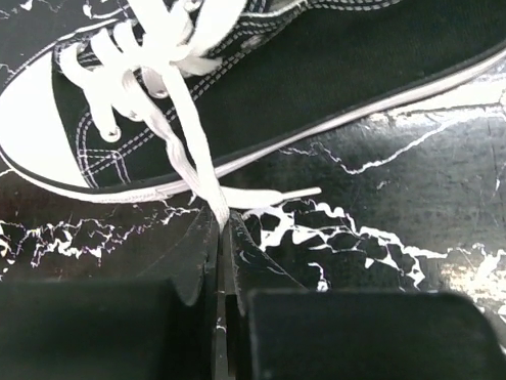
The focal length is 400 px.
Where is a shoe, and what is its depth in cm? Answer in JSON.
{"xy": [322, 33], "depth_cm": 14.7}
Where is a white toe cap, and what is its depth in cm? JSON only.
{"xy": [31, 135], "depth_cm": 19.6}
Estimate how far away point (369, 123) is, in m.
0.18
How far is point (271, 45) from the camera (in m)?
0.16
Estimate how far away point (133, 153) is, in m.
0.19
